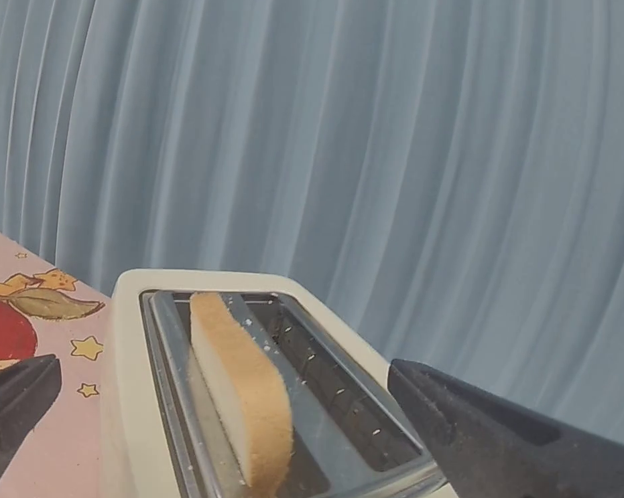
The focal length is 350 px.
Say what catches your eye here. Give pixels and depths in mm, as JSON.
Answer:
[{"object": "bread", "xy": [242, 396], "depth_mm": 90}]

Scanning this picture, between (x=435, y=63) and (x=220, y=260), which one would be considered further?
(x=220, y=260)

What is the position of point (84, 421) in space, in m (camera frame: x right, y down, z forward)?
(-0.178, 0.152, 0.237)

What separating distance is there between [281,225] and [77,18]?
100.1cm

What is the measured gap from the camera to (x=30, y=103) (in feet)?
3.20

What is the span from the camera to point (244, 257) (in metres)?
0.91

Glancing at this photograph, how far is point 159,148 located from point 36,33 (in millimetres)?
793

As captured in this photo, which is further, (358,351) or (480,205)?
(480,205)

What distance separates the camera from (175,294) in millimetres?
185

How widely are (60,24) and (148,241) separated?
871 mm

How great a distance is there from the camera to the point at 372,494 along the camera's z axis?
9.9cm

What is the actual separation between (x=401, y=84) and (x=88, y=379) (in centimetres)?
80.4

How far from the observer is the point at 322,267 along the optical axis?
34.59 inches

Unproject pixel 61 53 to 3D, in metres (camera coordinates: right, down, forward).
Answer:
(-0.853, -0.675, 0.876)

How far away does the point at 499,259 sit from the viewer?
2.616ft

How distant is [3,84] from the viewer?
1002 millimetres

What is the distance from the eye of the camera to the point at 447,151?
0.78 meters

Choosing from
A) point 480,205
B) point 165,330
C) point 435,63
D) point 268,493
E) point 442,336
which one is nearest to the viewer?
point 268,493
